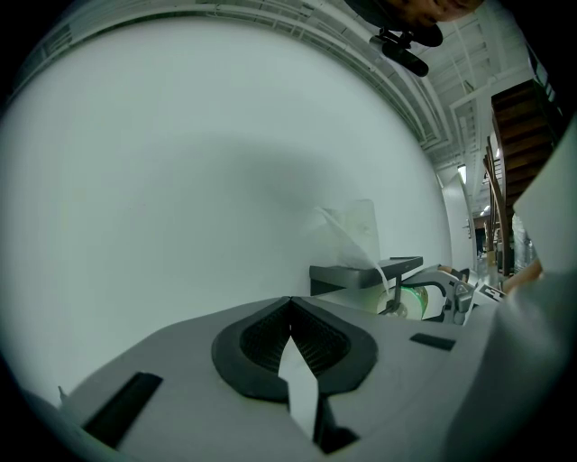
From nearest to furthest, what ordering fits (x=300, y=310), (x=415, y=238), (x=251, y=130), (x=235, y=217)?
(x=300, y=310) → (x=235, y=217) → (x=251, y=130) → (x=415, y=238)

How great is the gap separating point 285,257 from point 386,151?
60.1cm

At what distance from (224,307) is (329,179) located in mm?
282

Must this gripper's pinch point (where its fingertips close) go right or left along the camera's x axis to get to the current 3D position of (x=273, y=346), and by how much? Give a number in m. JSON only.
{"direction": "left", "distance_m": 0.019}

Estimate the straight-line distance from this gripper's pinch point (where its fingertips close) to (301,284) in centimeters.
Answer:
9.8

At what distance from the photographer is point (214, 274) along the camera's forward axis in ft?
0.500

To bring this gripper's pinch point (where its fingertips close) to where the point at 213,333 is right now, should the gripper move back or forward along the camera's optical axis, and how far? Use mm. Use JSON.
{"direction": "back", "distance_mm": 57}

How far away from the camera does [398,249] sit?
356 mm

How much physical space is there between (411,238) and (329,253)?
45.1 cm

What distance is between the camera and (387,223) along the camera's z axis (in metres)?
0.340

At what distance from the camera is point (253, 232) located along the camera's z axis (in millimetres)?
182

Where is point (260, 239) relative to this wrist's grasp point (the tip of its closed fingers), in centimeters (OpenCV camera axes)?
(-4.8, -4.2, 7.4)

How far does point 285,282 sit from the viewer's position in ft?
0.628

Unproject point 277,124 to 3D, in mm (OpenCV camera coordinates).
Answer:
(-23, -205, 223)

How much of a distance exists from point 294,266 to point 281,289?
0.038 meters

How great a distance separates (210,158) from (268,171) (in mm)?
88

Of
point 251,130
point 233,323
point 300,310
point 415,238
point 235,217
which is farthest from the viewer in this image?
point 415,238

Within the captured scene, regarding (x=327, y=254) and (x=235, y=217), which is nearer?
(x=235, y=217)

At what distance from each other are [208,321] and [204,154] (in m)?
0.204

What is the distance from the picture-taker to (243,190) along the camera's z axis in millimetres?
182

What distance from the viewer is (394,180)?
1.384ft

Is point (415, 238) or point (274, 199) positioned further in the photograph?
point (415, 238)

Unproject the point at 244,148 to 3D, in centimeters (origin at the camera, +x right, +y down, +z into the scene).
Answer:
(-7.0, -13.0, 18.9)

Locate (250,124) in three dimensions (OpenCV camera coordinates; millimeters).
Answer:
(-68, -189, 199)

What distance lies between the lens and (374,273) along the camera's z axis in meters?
0.140

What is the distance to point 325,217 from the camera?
0.762ft
